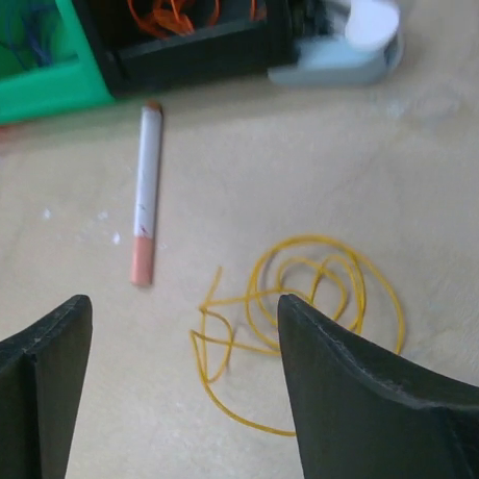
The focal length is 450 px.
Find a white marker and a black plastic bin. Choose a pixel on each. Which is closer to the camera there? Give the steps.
White marker: pixel (151, 120), depth ≈ 30.1 cm
Black plastic bin: pixel (243, 46), depth ≈ 24.5 cm
Comparison: 24.5 < 30.1
Answer: black plastic bin
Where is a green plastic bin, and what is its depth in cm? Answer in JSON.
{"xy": [16, 94], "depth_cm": 32.2}
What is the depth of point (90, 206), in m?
0.326
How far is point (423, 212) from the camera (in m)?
0.223
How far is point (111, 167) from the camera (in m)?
0.323
